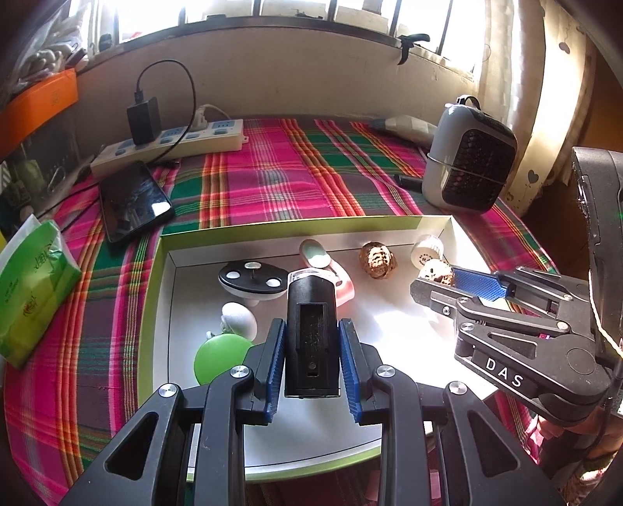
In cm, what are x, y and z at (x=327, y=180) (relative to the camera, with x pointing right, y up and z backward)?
(1.8, 9.7, -26.4)

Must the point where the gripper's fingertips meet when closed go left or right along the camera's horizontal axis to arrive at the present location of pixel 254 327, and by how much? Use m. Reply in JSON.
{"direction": "left", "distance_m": 0.032}

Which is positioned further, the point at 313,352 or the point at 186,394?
the point at 313,352

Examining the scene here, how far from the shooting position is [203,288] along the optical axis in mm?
157

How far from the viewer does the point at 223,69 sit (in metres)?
0.308

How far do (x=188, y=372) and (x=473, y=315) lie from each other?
0.163 metres

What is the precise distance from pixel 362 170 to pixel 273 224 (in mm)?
192

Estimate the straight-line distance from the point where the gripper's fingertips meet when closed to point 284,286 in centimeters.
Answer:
3.0

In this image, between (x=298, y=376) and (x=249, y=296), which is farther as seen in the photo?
(x=249, y=296)

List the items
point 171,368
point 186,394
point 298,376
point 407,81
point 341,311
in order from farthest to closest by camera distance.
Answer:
point 407,81 > point 341,311 > point 171,368 > point 298,376 > point 186,394

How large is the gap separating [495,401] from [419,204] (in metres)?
0.227

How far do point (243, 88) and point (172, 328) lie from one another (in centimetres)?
43.4

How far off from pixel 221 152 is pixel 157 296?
0.784 ft

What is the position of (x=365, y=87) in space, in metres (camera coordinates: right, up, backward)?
(0.115, 0.376, -0.397)

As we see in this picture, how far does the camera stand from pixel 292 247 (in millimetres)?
174

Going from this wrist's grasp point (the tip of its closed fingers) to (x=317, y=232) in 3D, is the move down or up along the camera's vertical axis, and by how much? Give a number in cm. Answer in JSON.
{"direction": "up", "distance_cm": 5.8}

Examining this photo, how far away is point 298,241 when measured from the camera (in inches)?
6.77

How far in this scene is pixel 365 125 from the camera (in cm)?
42.7

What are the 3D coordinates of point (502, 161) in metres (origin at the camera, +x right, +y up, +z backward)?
(0.224, 0.122, -0.195)

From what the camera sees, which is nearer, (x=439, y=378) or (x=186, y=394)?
(x=186, y=394)

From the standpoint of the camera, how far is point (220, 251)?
162 millimetres

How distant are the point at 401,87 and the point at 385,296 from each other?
0.503 metres

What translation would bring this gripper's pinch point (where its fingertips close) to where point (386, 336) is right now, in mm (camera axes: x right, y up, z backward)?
(51, -14, -22)

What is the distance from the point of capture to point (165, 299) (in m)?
0.139

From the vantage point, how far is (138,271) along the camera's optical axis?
15.8 cm

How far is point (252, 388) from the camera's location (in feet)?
0.239

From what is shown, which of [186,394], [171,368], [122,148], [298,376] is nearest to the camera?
[186,394]
